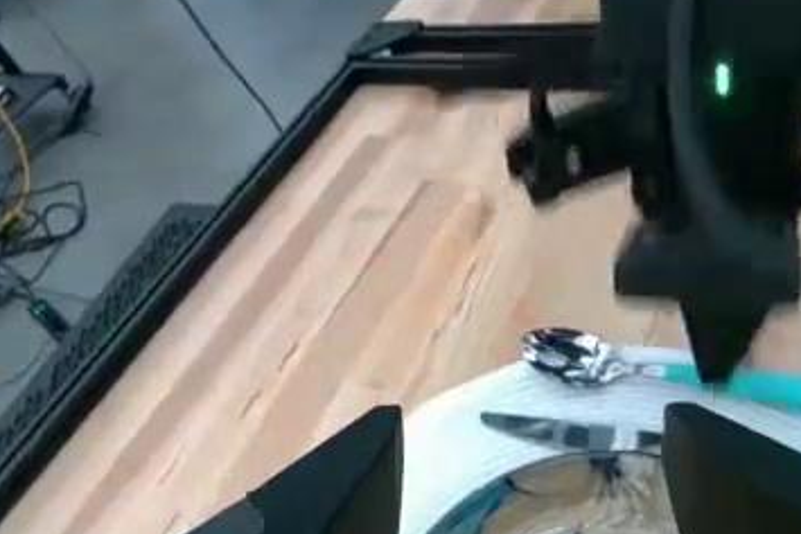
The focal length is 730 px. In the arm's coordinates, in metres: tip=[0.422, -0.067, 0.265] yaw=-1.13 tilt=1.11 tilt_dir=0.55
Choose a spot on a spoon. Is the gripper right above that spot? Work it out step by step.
Spoon: at (574, 357)
Going straight down, the gripper lands: below the image
Offset right in the image: about -0.005 m
Offset up in the image: about 0.211 m
Image right, in the arm's axes = (cos(yaw), sin(yaw)) = (cos(-1.13), sin(-1.13)) = (0.427, -0.904)
Image up, in the arm's axes = (-sin(yaw), cos(yaw)) = (0.904, 0.427)
Move = offset right * image right + offset up * image up = -0.005 * (0.427, -0.904) + 0.211 * (0.904, 0.427) = (0.189, 0.095) m
Target = tip + move = (0.422, -0.067) + (0.189, 0.095) = (0.611, 0.028) m
Length of the move = sqrt(0.189^2 + 0.095^2) = 0.212 m
Lined up (within 0.02 m)? 0.212 >= 0.02, so no
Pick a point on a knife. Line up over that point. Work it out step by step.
Knife: at (565, 433)
Going straight down, the gripper lands: below the image
Offset right in the image: about -0.016 m
Offset up in the image: about 0.169 m
Image right, in the arm's axes = (cos(yaw), sin(yaw)) = (cos(-1.13), sin(-1.13)) = (0.427, -0.904)
Image up, in the arm's axes = (-sin(yaw), cos(yaw)) = (0.904, 0.427)
Move = offset right * image right + offset up * image up = -0.016 * (0.427, -0.904) + 0.169 * (0.904, 0.427) = (0.146, 0.087) m
Target = tip + move = (0.422, -0.067) + (0.146, 0.087) = (0.568, 0.020) m
Length of the move = sqrt(0.146^2 + 0.087^2) = 0.170 m
Lined up before the move (within 0.02 m)? 0.170 >= 0.02, so no
